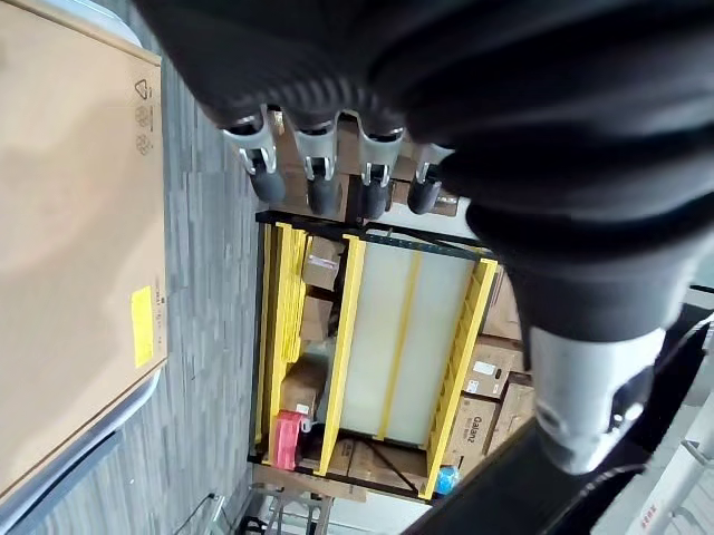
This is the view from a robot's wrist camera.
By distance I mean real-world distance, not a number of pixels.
The spot at pixel (6,299) and the spot at pixel (137,365) sit about 186 mm from each other.
Seen from the camera, the spot at pixel (360,70) lies at a depth of 70 mm.
The direct distance between the spot at pixel (360,70) and the spot at pixel (302,134) works out to 76 mm.
Along the optical axis, the spot at pixel (140,466) is offset behind the spot at pixel (302,134) by 1071 mm.
The distance separating the spot at pixel (140,466) and the spot at pixel (137,489) is roughly 91 mm.
Measured from the camera, the spot at pixel (137,365) is 439 mm away.
The camera sees the spot at pixel (137,489) at a depth of 1222 mm.
